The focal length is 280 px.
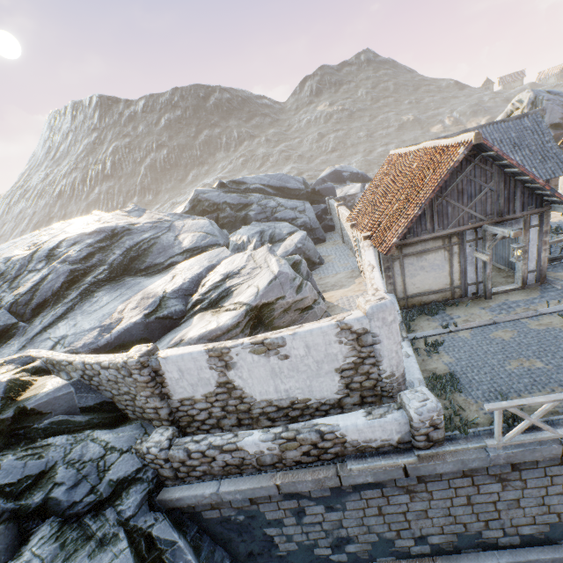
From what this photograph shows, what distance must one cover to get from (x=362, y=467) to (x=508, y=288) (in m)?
9.35

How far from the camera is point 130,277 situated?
15.1 meters

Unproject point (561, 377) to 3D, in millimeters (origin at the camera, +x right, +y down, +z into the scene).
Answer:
(7010, 2410, 7043)

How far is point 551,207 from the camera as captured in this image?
9.54 m

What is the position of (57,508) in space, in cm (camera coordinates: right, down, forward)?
(-467, 472, 587)

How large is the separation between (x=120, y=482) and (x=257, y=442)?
335cm

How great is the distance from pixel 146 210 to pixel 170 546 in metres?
20.8

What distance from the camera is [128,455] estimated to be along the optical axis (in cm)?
706

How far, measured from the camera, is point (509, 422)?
6.18m

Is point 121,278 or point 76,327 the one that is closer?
point 76,327

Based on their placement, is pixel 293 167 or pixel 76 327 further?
pixel 293 167

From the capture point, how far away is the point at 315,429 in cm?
642

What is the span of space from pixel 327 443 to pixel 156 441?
4184 mm

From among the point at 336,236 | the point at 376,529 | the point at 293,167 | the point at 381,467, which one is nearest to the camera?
the point at 381,467

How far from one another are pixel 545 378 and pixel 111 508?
35.6 feet

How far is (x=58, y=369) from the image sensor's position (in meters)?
8.87

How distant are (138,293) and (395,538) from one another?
1241 centimetres

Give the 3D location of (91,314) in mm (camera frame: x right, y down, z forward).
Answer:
(-8177, 1416, 12086)

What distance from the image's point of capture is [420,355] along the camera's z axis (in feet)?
29.6

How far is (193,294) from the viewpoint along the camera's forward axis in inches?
504

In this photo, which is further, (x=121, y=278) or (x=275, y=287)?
(x=121, y=278)

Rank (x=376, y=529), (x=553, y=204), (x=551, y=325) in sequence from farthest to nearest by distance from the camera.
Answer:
1. (x=553, y=204)
2. (x=551, y=325)
3. (x=376, y=529)

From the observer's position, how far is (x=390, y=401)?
705 centimetres
